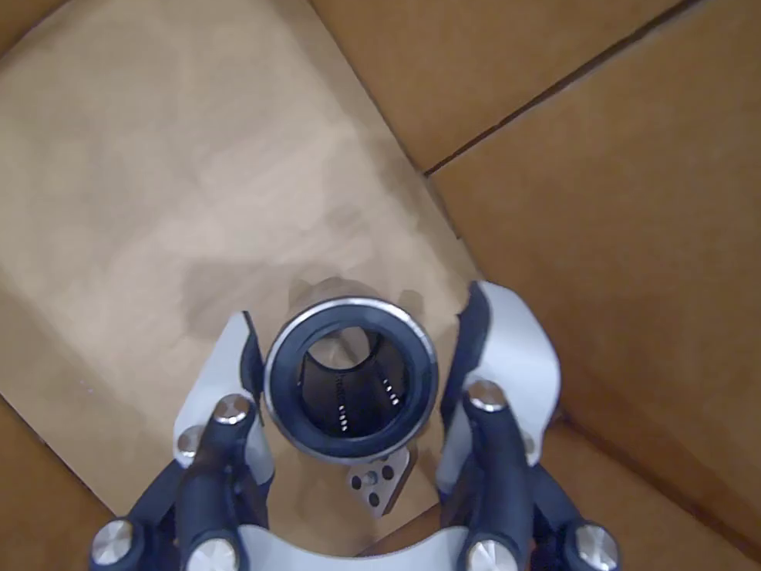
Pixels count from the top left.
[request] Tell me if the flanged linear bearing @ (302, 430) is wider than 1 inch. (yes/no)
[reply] yes
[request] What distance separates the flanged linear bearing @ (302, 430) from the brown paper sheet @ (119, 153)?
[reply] 5.3 inches
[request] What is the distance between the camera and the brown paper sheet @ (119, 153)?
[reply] 5.8 inches
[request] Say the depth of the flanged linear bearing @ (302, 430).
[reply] 4.1 inches
